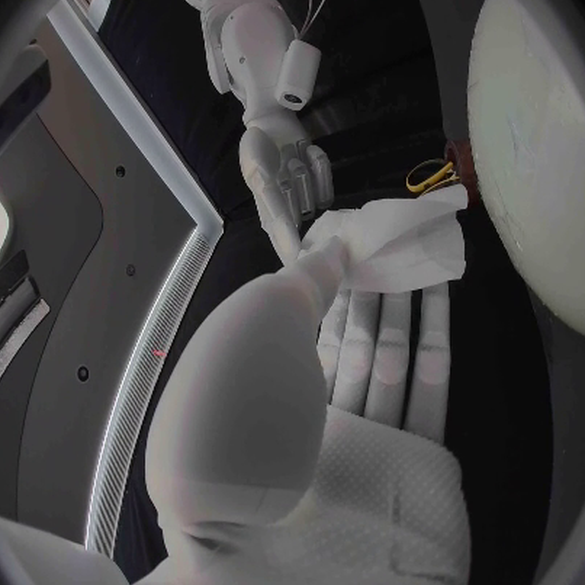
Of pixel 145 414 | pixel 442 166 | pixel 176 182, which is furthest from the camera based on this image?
pixel 176 182

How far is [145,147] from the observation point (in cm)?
101.9

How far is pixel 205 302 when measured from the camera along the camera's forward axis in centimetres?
117.6

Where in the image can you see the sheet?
(410, 246)

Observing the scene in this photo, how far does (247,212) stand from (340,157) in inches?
28.54

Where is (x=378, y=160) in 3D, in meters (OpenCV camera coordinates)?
(0.483, -0.607, 0.978)

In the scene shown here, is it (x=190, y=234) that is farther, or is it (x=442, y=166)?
(x=190, y=234)

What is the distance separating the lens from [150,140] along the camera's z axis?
103.6 cm

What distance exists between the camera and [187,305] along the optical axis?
1.27 meters

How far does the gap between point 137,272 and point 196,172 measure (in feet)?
2.43

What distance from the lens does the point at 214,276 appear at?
1.27m

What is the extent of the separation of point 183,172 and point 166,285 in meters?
0.69

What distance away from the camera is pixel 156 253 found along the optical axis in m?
1.14

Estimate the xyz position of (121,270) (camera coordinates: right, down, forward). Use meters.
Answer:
(-1.061, -0.129, 0.952)

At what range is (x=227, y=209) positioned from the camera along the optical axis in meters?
1.51

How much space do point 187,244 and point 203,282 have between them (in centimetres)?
26.6

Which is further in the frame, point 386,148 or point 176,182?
point 176,182

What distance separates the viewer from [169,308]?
1.18 meters
